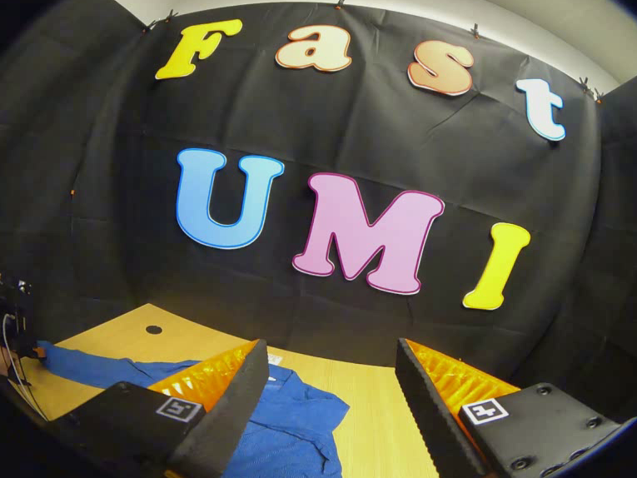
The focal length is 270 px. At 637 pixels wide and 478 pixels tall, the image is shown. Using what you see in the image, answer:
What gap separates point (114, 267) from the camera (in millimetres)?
697

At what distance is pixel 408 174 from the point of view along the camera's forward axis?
0.66 m

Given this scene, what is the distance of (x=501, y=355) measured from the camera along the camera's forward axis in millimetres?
716

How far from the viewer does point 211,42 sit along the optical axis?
62.6 centimetres

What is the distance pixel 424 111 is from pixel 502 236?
0.48 metres

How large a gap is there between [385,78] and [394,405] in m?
1.07

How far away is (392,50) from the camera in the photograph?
0.63 m

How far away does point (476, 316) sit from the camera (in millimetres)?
702

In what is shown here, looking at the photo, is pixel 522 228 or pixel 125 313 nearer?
pixel 522 228

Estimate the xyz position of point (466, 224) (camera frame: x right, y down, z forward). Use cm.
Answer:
(41.4, -4.3, 66.2)

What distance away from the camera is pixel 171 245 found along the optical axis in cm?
73.1

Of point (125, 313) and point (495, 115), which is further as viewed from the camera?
point (125, 313)

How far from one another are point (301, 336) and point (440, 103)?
0.92m

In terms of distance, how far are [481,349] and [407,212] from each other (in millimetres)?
614

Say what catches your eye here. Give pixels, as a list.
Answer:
- garment (293, 440)

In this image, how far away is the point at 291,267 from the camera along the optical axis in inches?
29.20

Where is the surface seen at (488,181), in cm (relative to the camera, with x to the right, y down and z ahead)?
(48.9, -18.3, 63.9)
